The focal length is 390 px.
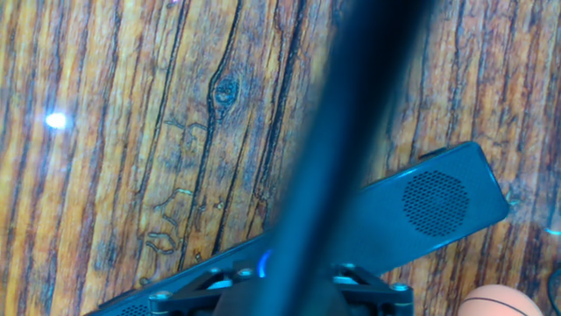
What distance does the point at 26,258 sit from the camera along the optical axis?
13.84 inches

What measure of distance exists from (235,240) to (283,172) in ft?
0.23

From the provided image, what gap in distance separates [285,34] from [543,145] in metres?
0.23

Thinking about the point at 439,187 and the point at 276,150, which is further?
the point at 276,150

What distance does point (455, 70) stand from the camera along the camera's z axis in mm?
327

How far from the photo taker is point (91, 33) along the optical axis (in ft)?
1.11

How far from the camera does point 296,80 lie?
0.33 m

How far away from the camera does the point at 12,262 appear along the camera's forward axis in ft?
1.15

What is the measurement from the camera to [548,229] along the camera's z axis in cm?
32.9

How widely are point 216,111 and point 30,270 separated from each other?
0.22m

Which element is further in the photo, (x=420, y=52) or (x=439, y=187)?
(x=420, y=52)

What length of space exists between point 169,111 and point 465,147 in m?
0.23

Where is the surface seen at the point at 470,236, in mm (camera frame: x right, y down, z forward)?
(156, 61, 333)

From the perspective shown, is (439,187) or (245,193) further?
(245,193)

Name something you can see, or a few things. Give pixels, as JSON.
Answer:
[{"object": "blurred dark band", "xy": [351, 132]}]

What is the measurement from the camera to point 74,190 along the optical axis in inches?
13.61

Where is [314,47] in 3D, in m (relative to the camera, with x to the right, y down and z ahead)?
(0.025, -0.096, 0.330)

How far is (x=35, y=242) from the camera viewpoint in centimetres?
35.1
